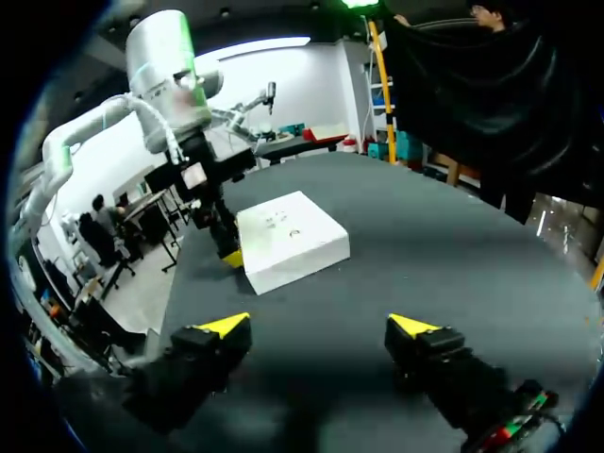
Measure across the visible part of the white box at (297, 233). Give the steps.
Real size ≈ 13.9 cm
Edges: (243, 255), (333, 220)
Size in the image = sqrt((333 - 243)^2 + (255 - 220)^2) = 97 px
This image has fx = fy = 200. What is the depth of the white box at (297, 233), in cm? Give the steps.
Depth = focal length * real size / size in the image = 200 * 13.9 / 97 = 28.7 cm
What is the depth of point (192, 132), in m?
0.18
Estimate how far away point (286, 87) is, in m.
2.53
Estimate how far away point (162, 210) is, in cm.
204.8
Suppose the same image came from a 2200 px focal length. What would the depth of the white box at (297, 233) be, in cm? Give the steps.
Depth = focal length * real size / size in the image = 2200 * 13.9 / 97 = 315.3 cm
